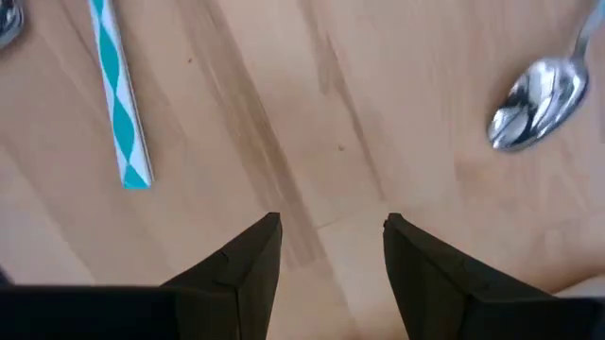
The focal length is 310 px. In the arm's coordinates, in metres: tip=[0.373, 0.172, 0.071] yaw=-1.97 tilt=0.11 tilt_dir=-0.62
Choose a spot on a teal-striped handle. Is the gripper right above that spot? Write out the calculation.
Teal-striped handle: at (118, 103)
Going straight down, the gripper lands at: (318, 171)
Gap right in the image: about -0.106 m
Gap up in the image: about 0.040 m
Image right, in the arm's axes = (cos(yaw), sin(yaw)) = (cos(-1.97), sin(-1.97)) = (-0.389, -0.921)
Image up, in the arm's axes = (-sin(yaw), cos(yaw)) = (0.921, -0.389)
Move = gap right * image right + gap up * image up = -0.106 * (-0.389, -0.921) + 0.040 * (0.921, -0.389) = (0.078, 0.082) m
Goal = tip + move = (0.373, 0.172) + (0.078, 0.082) = (0.451, 0.254) m
Distance to move = sqrt(0.078^2 + 0.082^2) = 0.113 m
Lined up (within 0.02 m)? 0.113 >= 0.02, so no
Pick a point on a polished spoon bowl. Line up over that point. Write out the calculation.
Polished spoon bowl: at (531, 102)
Going straight down, the gripper lands at: (318, 171)
Gap right in the image: about 0.119 m
Gap up in the image: about 0.042 m
Image right, in the arm's axes = (cos(yaw), sin(yaw)) = (cos(-1.97), sin(-1.97)) = (-0.389, -0.921)
Image up, in the arm's axes = (-sin(yaw), cos(yaw)) = (0.921, -0.389)
Move = gap right * image right + gap up * image up = 0.119 * (-0.389, -0.921) + 0.042 * (0.921, -0.389) = (-0.008, -0.126) m
Goal = tip + move = (0.373, 0.172) + (-0.008, -0.126) = (0.365, 0.046) m
Distance to move = sqrt((-0.008)^2 + (-0.126)^2) = 0.126 m
Already lined up (within 0.02 m)? 0.126 >= 0.02, so no
